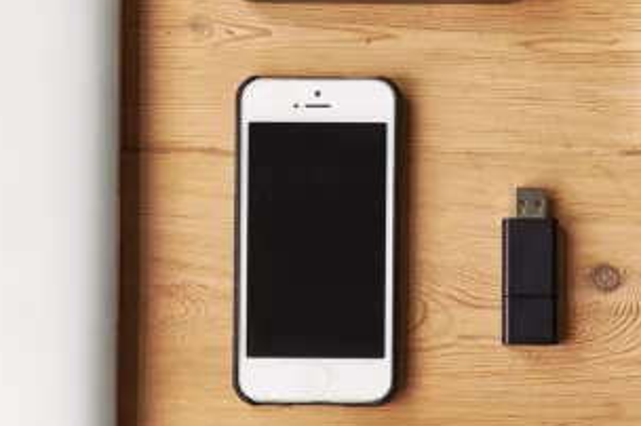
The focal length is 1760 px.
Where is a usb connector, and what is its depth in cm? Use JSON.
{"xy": [530, 270], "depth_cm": 68.9}
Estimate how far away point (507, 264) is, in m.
0.690
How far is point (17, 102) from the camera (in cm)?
67.3
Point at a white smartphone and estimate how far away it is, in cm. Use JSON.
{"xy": [315, 241], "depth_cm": 68.5}
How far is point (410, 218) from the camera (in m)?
0.698
